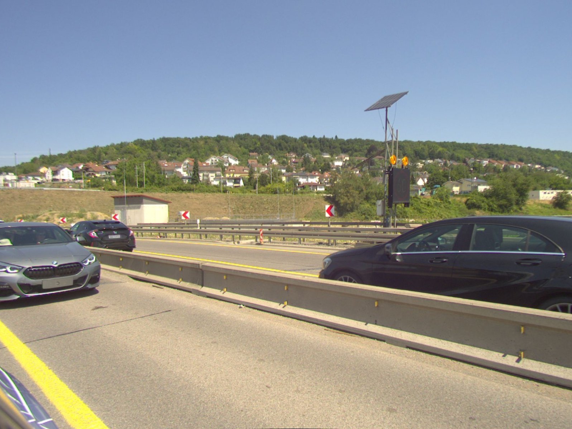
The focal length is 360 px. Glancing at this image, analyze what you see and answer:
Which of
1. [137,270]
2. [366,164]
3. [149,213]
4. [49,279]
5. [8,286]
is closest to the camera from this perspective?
[8,286]

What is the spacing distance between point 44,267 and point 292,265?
6.30 meters

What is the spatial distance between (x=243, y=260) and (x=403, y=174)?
23.6ft

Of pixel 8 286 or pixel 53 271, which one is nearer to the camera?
pixel 8 286

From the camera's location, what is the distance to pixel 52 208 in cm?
8189

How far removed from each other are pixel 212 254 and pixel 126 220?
4167 cm

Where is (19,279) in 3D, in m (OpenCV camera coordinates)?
(-4.86, 1.16, 6.71)

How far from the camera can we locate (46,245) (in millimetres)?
7829

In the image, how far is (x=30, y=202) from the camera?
82.0 metres

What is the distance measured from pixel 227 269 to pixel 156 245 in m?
12.1

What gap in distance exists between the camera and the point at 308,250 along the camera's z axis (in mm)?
15371

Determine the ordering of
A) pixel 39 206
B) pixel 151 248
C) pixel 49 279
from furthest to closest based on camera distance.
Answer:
pixel 39 206 → pixel 151 248 → pixel 49 279

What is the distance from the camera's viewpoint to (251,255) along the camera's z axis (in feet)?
47.0

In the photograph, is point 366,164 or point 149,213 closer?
point 366,164

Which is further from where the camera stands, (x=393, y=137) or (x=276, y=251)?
(x=276, y=251)

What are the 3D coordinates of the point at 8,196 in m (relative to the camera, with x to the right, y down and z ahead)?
(-61.31, -3.83, 81.27)

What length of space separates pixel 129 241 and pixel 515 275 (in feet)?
41.9

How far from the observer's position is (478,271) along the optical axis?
410cm

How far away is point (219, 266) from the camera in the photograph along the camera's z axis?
1119 centimetres

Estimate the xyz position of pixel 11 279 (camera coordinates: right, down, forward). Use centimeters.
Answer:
(-516, 118, 692)

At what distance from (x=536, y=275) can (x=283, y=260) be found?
896 centimetres

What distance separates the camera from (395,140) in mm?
14255

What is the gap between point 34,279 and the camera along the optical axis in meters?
7.05
